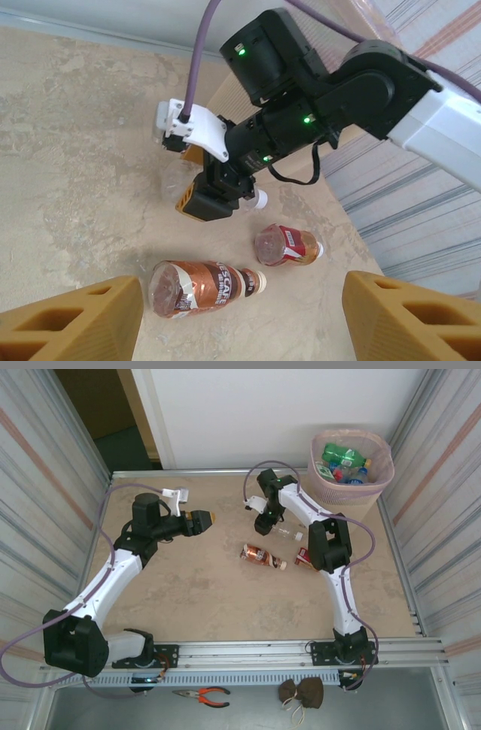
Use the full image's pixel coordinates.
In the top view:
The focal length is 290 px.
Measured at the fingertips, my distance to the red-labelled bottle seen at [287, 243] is 348 mm.
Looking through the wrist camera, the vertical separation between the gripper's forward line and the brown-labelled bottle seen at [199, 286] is 160 mm down.
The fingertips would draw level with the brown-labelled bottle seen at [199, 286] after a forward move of 153 mm.
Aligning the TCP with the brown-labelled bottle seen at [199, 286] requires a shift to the left.
